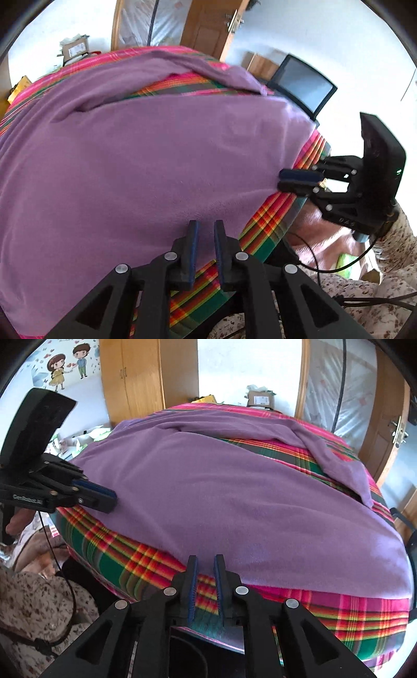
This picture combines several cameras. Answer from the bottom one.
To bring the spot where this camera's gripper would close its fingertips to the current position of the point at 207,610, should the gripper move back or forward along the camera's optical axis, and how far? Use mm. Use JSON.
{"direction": "back", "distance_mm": 24}

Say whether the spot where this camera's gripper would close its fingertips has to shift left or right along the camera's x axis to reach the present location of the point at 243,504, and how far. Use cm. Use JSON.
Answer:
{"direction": "right", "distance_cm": 3.5}

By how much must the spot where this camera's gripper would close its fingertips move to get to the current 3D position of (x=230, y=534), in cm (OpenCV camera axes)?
(1.8, -2.3, 0.9)

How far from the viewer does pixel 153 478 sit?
7.65 inches

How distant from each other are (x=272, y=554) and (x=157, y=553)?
100 mm

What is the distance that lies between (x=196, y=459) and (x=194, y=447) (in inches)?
1.27

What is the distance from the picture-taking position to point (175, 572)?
0.126 metres

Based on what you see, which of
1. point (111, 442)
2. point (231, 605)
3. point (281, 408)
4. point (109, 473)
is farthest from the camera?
point (281, 408)

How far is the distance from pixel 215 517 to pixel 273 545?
0.059 metres

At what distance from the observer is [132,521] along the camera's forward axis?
15.6 centimetres

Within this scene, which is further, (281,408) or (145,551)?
(281,408)

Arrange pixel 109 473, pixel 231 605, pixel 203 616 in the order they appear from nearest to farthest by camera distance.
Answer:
pixel 231 605 → pixel 203 616 → pixel 109 473

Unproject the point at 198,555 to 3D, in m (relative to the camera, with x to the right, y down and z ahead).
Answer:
(-0.007, 0.031, 0.131)

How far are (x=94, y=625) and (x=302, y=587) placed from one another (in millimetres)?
141

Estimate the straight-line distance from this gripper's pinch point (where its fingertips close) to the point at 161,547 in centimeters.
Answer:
4.5

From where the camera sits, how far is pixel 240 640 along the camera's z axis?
89 mm

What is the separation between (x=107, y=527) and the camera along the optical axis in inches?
6.20

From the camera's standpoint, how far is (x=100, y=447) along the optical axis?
0.287 m

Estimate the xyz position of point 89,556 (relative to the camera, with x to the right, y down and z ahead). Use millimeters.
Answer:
(-129, 42, 137)

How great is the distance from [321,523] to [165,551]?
0.157m

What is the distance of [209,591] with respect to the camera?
0.115 metres

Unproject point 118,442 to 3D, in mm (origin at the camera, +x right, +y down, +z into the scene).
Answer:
(-198, -167, 289)

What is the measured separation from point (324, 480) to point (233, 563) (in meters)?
0.215

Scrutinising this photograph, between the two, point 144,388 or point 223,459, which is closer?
point 223,459

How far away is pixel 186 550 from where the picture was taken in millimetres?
135

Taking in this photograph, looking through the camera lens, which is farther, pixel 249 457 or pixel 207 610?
pixel 249 457

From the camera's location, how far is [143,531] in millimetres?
149
